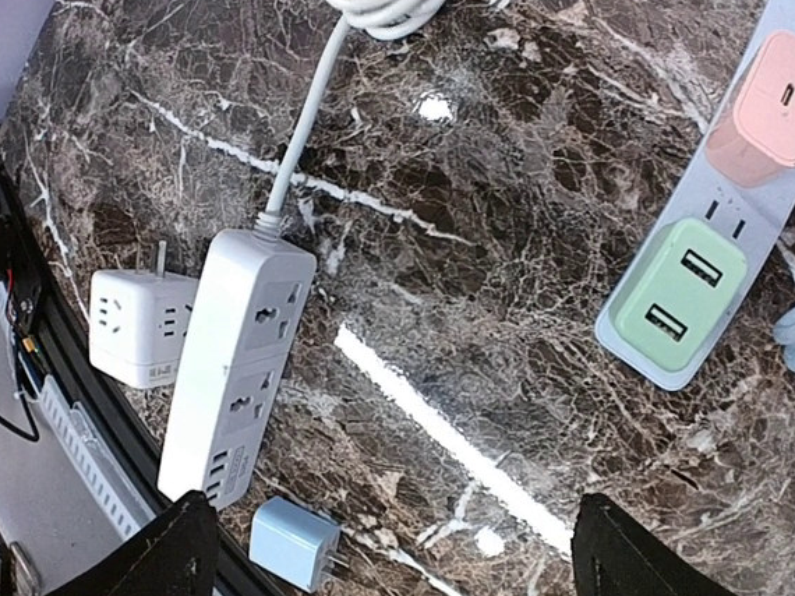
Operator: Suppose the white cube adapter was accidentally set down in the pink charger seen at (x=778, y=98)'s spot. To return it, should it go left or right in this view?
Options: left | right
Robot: left
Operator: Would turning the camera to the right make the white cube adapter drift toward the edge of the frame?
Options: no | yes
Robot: yes
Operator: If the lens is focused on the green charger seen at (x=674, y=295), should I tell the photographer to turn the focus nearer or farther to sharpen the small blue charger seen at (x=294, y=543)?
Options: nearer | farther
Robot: farther
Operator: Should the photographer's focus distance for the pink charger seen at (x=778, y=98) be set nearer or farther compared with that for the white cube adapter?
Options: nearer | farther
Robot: nearer
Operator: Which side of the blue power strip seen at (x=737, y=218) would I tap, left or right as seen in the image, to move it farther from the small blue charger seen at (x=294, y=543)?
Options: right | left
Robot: left
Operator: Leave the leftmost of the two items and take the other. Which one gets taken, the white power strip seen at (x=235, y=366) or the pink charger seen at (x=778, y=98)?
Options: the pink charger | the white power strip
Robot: the pink charger
